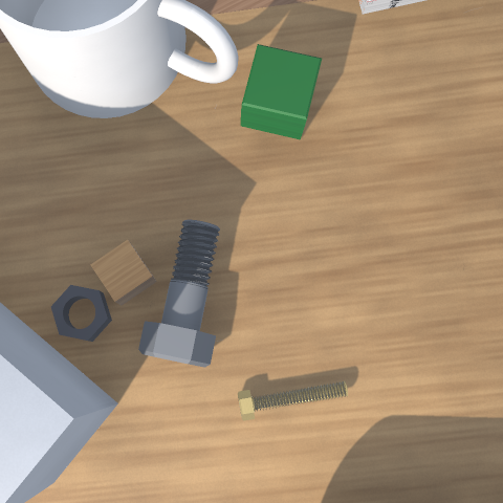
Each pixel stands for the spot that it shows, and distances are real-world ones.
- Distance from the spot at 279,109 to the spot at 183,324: 11 cm
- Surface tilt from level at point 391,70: 0 degrees
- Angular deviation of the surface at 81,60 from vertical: 0 degrees
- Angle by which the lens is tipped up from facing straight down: 10 degrees
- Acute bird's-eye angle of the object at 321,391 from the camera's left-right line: 10 degrees
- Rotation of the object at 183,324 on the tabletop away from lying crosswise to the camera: 79 degrees
